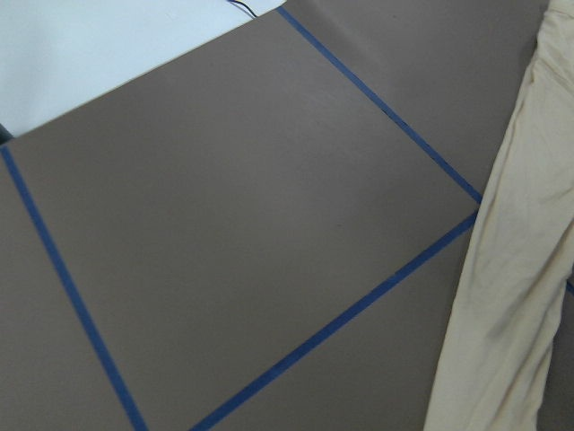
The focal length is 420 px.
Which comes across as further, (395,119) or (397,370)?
(395,119)

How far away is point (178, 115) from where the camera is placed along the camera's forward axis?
1.687 feet

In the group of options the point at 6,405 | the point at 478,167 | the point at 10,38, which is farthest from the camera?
the point at 10,38

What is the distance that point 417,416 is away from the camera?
0.37 meters

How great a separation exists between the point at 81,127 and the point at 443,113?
0.44 meters

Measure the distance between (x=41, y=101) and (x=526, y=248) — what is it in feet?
2.21

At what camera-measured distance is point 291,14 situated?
1.923 feet

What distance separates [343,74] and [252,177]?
0.19 metres

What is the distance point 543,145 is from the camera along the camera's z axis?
0.49 m

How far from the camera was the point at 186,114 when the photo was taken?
0.52 metres

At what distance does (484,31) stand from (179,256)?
500 millimetres

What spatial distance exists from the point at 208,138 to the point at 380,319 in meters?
0.28

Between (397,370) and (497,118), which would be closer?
(397,370)

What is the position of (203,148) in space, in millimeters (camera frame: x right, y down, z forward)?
(-100, -82, 493)

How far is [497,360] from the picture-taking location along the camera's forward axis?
388mm

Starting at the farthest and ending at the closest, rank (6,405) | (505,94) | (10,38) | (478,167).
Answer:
(10,38) > (505,94) > (478,167) > (6,405)

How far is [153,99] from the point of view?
0.53m

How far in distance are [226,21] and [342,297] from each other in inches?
20.37

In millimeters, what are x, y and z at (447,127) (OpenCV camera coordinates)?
(192, -108, 502)

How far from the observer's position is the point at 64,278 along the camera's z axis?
427mm

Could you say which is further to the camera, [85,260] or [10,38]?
[10,38]

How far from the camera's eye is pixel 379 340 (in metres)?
0.40

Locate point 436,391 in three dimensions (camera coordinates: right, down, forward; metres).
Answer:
(0.135, 0.157, 0.378)
